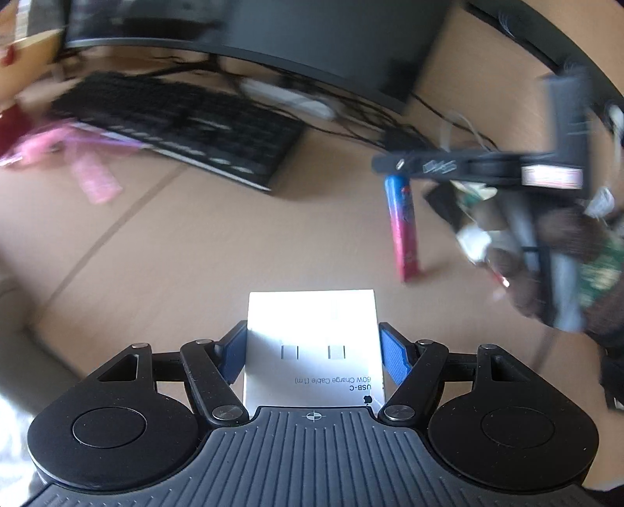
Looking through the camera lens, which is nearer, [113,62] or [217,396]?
[217,396]

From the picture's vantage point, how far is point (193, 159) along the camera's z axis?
0.967 ft

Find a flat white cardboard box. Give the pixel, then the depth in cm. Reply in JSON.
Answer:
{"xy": [312, 343], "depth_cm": 12.2}

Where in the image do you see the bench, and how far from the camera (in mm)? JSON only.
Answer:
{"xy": [194, 241], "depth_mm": 249}

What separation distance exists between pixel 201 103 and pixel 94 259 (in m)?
0.244

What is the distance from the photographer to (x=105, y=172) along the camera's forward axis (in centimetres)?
26.4

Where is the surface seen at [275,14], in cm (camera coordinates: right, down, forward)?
(-5.4, -35.6, 31.5)

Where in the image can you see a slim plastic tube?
(402, 226)

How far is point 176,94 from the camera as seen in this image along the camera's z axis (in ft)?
1.079

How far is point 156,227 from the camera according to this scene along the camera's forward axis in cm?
24.6

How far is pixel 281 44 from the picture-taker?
34.5cm

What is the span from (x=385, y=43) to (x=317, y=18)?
0.339ft

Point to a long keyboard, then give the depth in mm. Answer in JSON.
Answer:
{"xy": [176, 124], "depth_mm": 302}

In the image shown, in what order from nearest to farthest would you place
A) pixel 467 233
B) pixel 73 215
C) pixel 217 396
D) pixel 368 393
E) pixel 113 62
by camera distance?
pixel 217 396 → pixel 368 393 → pixel 73 215 → pixel 467 233 → pixel 113 62

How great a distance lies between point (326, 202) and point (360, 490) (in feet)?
1.028

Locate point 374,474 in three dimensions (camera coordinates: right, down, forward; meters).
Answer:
(0.011, 0.039, 0.042)

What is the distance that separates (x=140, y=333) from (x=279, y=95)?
0.457m

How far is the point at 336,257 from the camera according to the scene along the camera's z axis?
0.936ft

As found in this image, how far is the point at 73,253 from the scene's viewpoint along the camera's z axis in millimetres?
198

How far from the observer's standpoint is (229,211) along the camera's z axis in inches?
11.16

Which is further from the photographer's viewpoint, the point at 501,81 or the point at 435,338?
the point at 501,81
